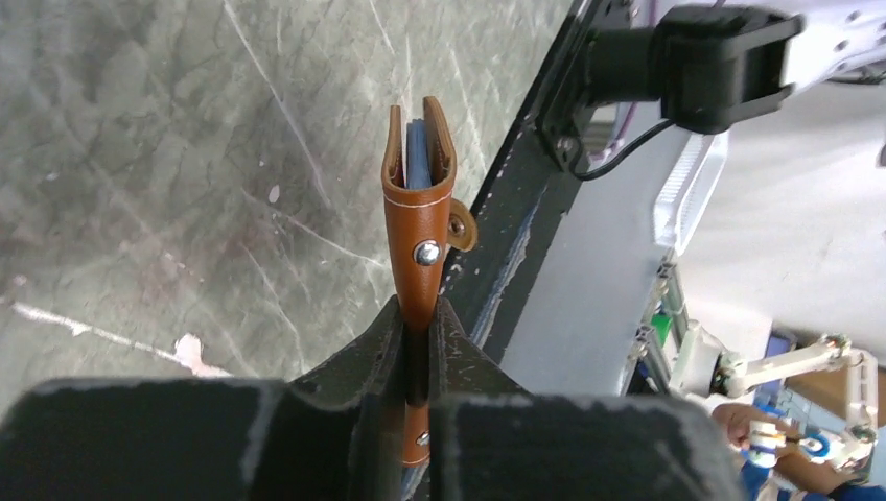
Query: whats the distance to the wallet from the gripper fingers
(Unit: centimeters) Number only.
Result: 5
